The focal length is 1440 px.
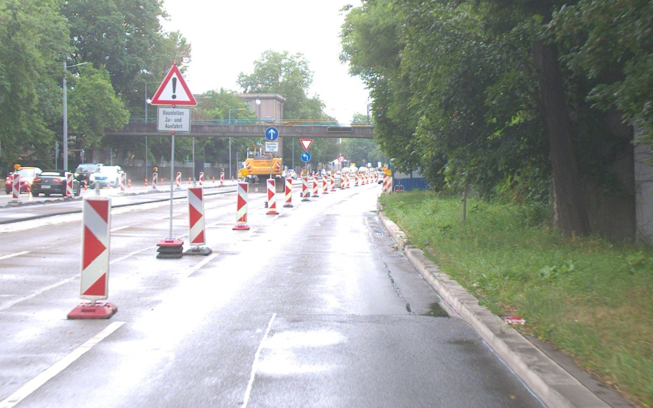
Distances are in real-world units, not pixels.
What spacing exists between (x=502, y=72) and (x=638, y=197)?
3.37 meters

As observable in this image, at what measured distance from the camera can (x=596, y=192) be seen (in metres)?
25.3

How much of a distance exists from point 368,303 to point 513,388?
682 cm

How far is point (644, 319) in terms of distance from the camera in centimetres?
1240

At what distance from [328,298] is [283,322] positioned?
9.23 ft

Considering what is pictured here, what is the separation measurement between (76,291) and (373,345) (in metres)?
6.44

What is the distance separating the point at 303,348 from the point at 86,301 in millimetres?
5334

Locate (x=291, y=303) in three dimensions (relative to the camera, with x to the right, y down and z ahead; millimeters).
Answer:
(-413, 1158, 16944)

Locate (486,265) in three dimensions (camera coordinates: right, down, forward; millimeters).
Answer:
(2120, 806, 19106)

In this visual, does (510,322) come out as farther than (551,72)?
No

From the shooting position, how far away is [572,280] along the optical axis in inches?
651

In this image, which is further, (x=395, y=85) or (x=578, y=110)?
(x=395, y=85)

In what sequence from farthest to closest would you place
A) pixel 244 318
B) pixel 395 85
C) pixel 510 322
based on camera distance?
1. pixel 395 85
2. pixel 244 318
3. pixel 510 322

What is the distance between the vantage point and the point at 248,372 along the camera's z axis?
11.2 meters

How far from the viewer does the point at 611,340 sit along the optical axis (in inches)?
437

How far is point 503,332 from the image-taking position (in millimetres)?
12746

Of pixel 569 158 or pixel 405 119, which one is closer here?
pixel 569 158

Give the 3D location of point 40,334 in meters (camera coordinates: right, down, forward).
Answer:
(-2.98, 1.35, 15.04)

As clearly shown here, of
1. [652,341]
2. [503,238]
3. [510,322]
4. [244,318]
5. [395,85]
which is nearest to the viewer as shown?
[652,341]

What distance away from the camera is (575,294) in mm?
14959

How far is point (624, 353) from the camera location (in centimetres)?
1035

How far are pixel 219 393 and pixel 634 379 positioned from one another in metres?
2.90

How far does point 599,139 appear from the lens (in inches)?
990
